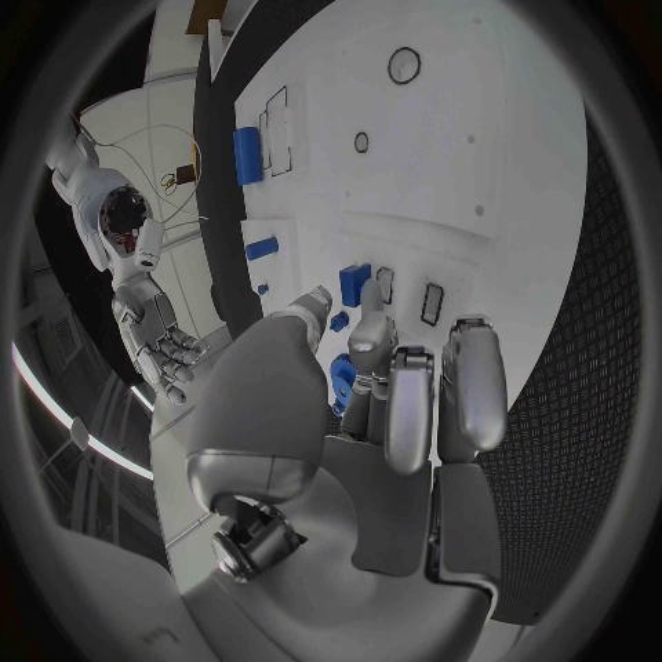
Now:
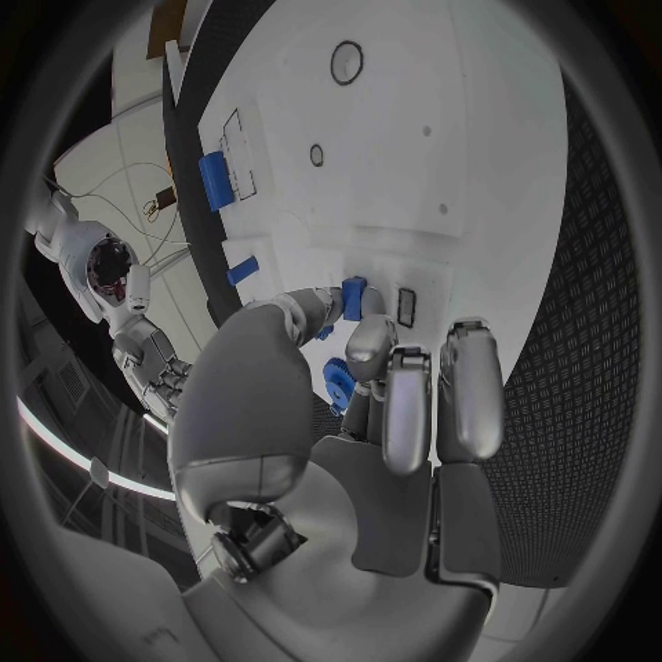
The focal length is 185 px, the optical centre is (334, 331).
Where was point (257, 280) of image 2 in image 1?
[274, 261]
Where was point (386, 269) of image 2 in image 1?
[416, 263]
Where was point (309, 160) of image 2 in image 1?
[353, 146]
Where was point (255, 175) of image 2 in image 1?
[293, 153]
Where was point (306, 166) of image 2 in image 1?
[349, 151]
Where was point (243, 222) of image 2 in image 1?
[267, 203]
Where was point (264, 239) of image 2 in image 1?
[287, 221]
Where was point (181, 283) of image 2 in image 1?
[187, 263]
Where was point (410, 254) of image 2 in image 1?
[441, 251]
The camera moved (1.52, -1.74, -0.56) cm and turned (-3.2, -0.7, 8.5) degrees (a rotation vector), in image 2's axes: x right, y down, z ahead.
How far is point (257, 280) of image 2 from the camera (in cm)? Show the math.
Same point in image 1: (274, 261)
Lens distortion: too large to triangulate
Depth ≈ 22.7 cm
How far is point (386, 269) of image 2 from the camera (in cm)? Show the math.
Same point in image 1: (416, 263)
Lens distortion: too large to triangulate
Depth ≈ 11.3 cm
